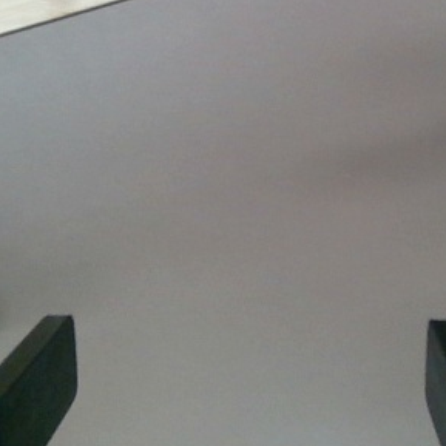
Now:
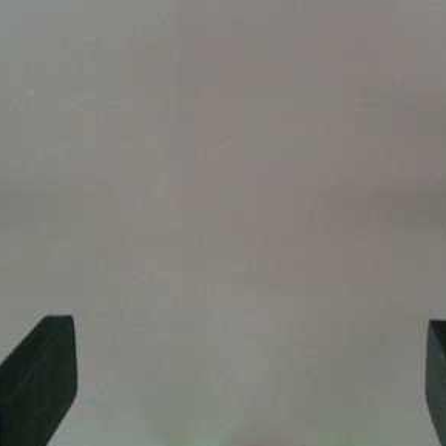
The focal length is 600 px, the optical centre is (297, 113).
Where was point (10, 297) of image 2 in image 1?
[366, 383]
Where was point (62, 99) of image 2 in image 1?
[380, 172]
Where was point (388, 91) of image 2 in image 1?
out of view
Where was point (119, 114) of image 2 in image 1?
[440, 171]
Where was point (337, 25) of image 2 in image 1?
out of view
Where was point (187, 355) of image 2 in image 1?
out of view
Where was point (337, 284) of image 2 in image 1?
out of view
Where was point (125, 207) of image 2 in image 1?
out of view
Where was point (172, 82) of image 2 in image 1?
out of view
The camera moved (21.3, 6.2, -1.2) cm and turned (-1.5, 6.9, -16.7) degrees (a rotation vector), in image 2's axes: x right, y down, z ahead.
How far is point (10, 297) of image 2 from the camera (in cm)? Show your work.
In image 1: (366, 383)
Lens distortion: small
With the camera's turn undone = (366, 383) rotated by (1.5, -6.9, 16.7) degrees = (217, 363)
Disparity in x = 217 - 10 = 207 px
Pixels from centre = 217 - 297 = -80 px
Depth = (focal length * move right - pixels from centre * move ahead) / disparity = (600 * 21.3 - (-80) * (-1.2)) / 207 = (12780 - 96) / 207 = 12684 / 207 = 61.3 cm
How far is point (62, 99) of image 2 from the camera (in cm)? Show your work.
In image 1: (380, 172)
Lens distortion: small
With the camera's turn undone = (380, 172) rotated by (1.5, -6.9, 16.7) degrees = (290, 167)
Disparity in x = 290 - 62 = 228 px
Pixels from centre = 290 - 297 = -7 px
Depth = (focal length * move right - pixels from centre * move ahead) / disparity = (600 * 21.3 - (-7) * (-1.2)) / 228 = (12780 - 8.4) / 228 = 12771.6 / 228 = 56.0 cm
